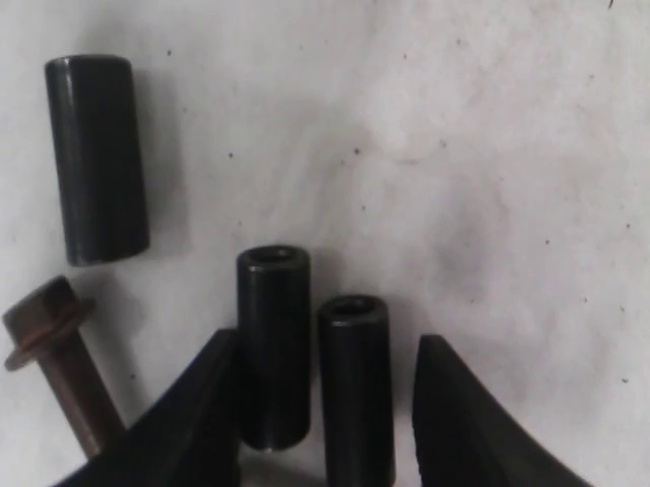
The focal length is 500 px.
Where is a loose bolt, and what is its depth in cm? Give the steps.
Pixel: (51, 355)
Endpoints: (36, 289), (76, 438)
Size in the image = √((76 − 36)² + (438 − 289)²) = 154 px
Actual size ≈ 3.1 cm
Distance from the camera = focal length × actual size ÷ size in the image = 500 × 3.1 ÷ 154 = 10.1 cm
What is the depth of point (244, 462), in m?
0.12
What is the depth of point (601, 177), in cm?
11.9
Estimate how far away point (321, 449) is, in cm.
12.0
